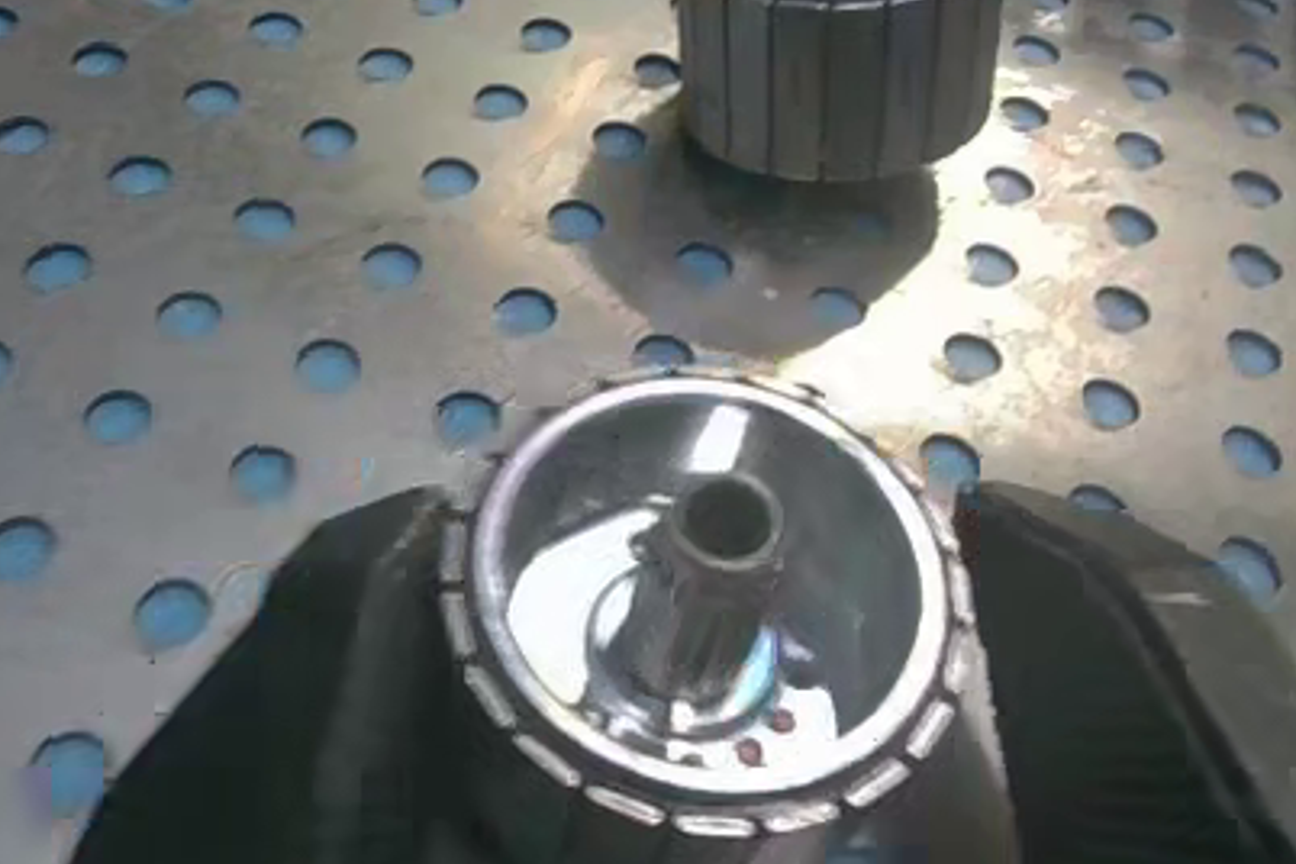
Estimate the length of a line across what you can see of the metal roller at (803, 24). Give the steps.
Physical span ≈ 3.5 cm
Endpoints: (681, 24), (997, 24)
Span in pixels = 997 − 681 = 316 px
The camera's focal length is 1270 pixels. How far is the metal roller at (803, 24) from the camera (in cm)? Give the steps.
Depth = focal length × physical span ÷ span in pixels = 1270 × 3.5 ÷ 316 = 14.1 cm
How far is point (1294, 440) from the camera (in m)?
0.134
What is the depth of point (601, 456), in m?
0.110
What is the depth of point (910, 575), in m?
0.101
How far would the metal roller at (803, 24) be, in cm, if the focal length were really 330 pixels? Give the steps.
Depth = focal length × physical span ÷ span in pixels = 330 × 3.5 ÷ 316 = 3.7 cm
